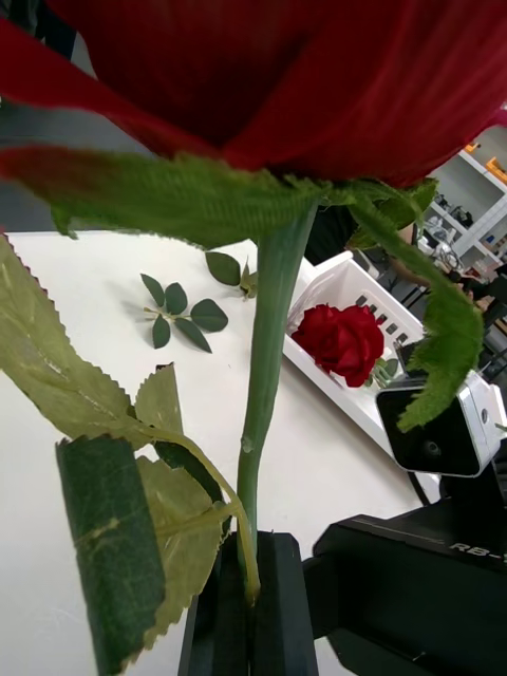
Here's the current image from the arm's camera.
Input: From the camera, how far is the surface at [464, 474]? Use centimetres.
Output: That's 17.5 cm.
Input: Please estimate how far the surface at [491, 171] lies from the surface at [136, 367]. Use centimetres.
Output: About 512.2 cm.
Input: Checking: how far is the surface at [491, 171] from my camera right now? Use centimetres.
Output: Its depth is about 438.5 cm.
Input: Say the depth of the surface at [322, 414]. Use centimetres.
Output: It's about 56.2 cm away.
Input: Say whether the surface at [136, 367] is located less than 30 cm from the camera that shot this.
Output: no
